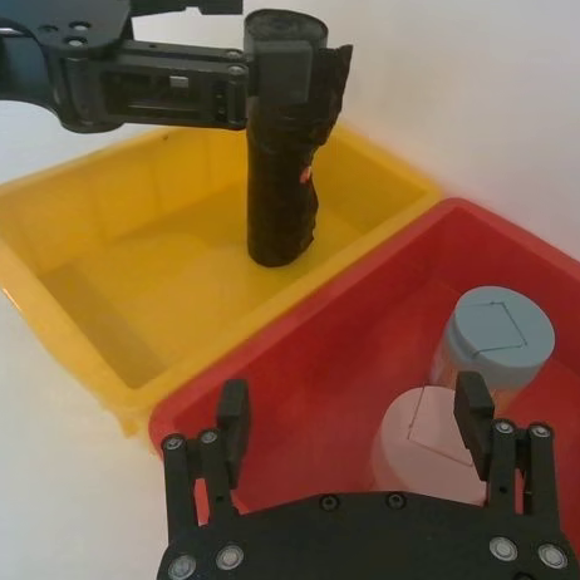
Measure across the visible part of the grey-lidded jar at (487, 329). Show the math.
Real span: about 4.7 cm
Opposite edges: (454, 309), (544, 365)
Span in the image = sqrt((544 - 454)^2 + (365 - 309)^2) = 106 px
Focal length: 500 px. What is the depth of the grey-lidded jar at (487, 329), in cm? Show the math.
Distance = focal length * real span / span in the image = 500 * 4.7 / 106 = 22.2 cm
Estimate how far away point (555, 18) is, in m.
0.261
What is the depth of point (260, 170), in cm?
29.5
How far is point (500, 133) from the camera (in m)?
0.311
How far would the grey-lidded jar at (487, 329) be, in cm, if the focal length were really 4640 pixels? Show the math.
Distance = focal length * real span / span in the image = 4640 * 4.7 / 106 = 205.7 cm
